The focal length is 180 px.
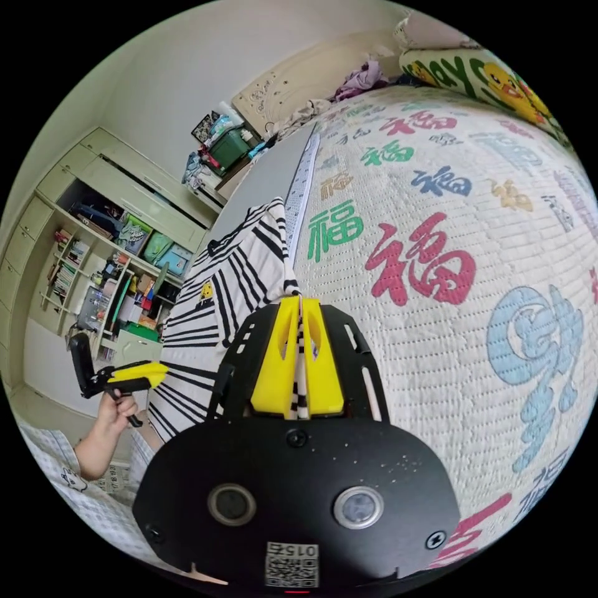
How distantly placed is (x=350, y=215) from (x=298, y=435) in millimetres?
321

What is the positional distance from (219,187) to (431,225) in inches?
90.95

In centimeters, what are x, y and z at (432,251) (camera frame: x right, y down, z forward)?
(16.0, -6.6, 17.4)

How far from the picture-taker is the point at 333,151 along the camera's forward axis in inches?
17.37

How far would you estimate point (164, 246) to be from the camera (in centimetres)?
214.1

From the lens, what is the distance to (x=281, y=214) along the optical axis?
1.223ft

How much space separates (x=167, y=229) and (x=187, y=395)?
2.93 metres

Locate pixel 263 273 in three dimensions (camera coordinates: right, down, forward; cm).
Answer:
(-7.2, -6.0, 32.4)

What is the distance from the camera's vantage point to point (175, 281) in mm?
2186

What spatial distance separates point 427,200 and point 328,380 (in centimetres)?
28.8

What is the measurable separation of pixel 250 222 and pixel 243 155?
194.3cm

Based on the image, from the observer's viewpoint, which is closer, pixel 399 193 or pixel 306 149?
pixel 399 193

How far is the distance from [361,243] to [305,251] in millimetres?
108

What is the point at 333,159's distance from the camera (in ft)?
1.36

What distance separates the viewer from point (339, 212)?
300 mm

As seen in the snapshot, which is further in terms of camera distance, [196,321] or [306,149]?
[306,149]

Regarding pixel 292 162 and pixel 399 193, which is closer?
pixel 399 193

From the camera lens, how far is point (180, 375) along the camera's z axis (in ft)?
1.24

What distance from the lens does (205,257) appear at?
60.5 centimetres

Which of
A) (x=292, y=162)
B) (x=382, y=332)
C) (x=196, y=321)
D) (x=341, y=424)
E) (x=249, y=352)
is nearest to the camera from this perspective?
(x=341, y=424)

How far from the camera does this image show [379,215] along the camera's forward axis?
0.796 ft

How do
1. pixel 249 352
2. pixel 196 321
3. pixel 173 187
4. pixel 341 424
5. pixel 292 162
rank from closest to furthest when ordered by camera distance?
pixel 341 424 < pixel 249 352 < pixel 196 321 < pixel 292 162 < pixel 173 187

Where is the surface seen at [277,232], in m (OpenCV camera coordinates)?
(-0.051, -0.155, 0.351)
